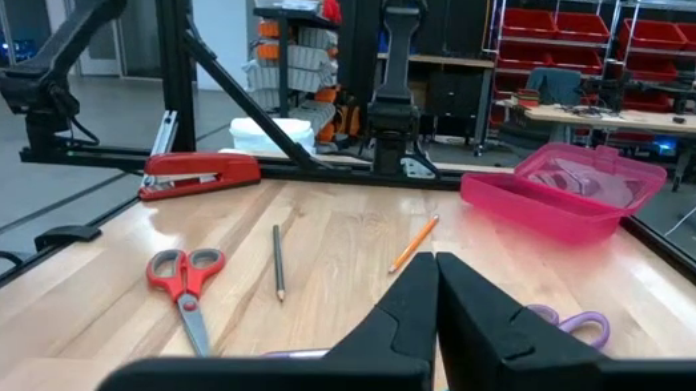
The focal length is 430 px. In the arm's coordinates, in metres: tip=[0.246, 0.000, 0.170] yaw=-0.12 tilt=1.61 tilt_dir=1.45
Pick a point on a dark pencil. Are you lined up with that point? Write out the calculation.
Dark pencil: at (277, 250)
Going straight down, the gripper lands: below the image
Error right in the image ~ -0.129 m
Error up in the image ~ 0.353 m
Image right, in the arm's axes = (cos(yaw), sin(yaw)) = (cos(-0.12), sin(-0.12)) = (0.993, -0.120)
Image up, in the arm's axes = (-sin(yaw), cos(yaw)) = (0.120, 0.993)
Move = error right * image right + error up * image up = -0.129 * (0.993, -0.120) + 0.353 * (0.120, 0.993) = (-0.086, 0.366) m
Goal = tip + move = (0.246, 0.000) + (-0.086, 0.366) = (0.160, 0.366) m
Distance to move = sqrt((-0.086)**2 + 0.366**2) = 0.376 m
Lined up (within 0.02 m)? 0.376 >= 0.02, so no
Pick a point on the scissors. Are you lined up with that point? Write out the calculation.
Scissors: at (180, 278)
Going straight down, the gripper lands: below the image
Error right in the image ~ -0.204 m
Error up in the image ~ 0.273 m
Image right, in the arm's axes = (cos(yaw), sin(yaw)) = (cos(-0.12), sin(-0.12)) = (0.993, -0.120)
Image up, in the arm's axes = (-sin(yaw), cos(yaw)) = (0.120, 0.993)
Move = error right * image right + error up * image up = -0.204 * (0.993, -0.120) + 0.273 * (0.120, 0.993) = (-0.170, 0.296) m
Goal = tip + move = (0.246, 0.000) + (-0.170, 0.296) = (0.076, 0.296) m
Distance to move = sqrt((-0.170)**2 + 0.296**2) = 0.341 m
Lined up (within 0.02 m)? 0.341 >= 0.02, so no
